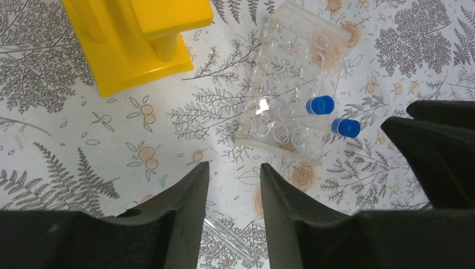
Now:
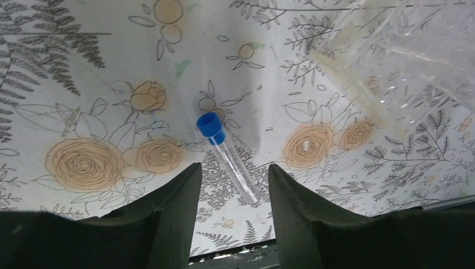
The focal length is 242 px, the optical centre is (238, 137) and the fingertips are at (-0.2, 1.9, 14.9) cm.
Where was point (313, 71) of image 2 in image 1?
[244, 150]
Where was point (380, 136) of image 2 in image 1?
[322, 171]
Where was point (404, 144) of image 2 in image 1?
[347, 169]
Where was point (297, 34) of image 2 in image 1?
[222, 135]
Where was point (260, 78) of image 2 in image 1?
[213, 167]
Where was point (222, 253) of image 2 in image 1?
out of view
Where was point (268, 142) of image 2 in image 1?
[240, 207]
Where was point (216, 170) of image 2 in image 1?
[213, 243]
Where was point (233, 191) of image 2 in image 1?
[235, 258]
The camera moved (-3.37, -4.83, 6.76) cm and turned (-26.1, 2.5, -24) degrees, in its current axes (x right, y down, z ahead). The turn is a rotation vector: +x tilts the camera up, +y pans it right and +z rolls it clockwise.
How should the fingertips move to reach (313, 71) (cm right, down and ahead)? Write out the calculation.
Same point in image 1: (244, 150)
Lens distortion: small
Corrected for the turn = (244, 150) rotated by (26.1, -2.5, 24) degrees = (252, 37)
Parallax in x = 252 - 313 = -61 px
Pixels from centre = 252 - 238 = 14 px
Depth = (focal length * move right - pixels from centre * move ahead) / parallax = (242 * (-3.37) - 14 * 6.76) / (-61) = (-815.54 - 94.64) / (-61) = -910.18 / (-61) = 14.9 cm
Right of the camera = (x - centre x) * depth / focal length = (313 - 238) * 14.9 / 242 = 4.6 cm
Down from the camera = (y - centre y) * depth / focal length = (71 - 137) * 14.9 / 242 = -4.1 cm
Offset = (right, down, depth) - fingertips = (4.6, -4.1, 14.9) - (-0.2, 1.9, 14.9) = (4.8, -6.0, 0.0) cm
Would the fingertips close on that exact spot? no
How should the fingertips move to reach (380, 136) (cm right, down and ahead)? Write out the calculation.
Same point in image 1: (322, 171)
Lens distortion: small
Corrected for the turn = (322, 171) rotated by (26.1, -2.5, 24) degrees = (313, 92)
Parallax in x = 313 - 380 = -67 px
Pixels from centre = 313 - 238 = 75 px
Depth = (focal length * move right - pixels from centre * move ahead) / parallax = (242 * (-3.37) - 75 * 6.76) / (-67) = (-815.54 - 507) / (-67) = -1322.54 / (-67) = 19.7 cm
Right of the camera = (x - centre x) * depth / focal length = (380 - 238) * 19.7 / 242 = 11.6 cm
Down from the camera = (y - centre y) * depth / focal length = (136 - 137) * 19.7 / 242 = -0.1 cm
Offset = (right, down, depth) - fingertips = (11.6, -0.1, 19.7) - (-0.2, 1.9, 14.9) = (11.8, -2.0, 4.8) cm
Would the fingertips close on that exact spot? no
